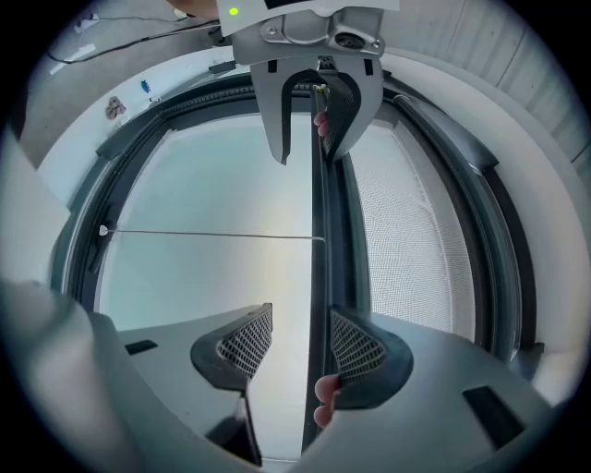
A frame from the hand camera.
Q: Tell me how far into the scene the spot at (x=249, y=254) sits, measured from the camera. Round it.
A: 19 cm
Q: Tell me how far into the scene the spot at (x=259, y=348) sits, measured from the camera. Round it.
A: 8 cm
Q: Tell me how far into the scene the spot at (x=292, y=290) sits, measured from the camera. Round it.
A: 18 cm
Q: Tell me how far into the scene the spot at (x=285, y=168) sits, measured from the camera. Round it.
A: 25 cm
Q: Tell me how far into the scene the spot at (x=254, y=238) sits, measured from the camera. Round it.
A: 20 cm
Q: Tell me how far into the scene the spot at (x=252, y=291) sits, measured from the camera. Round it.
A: 17 cm
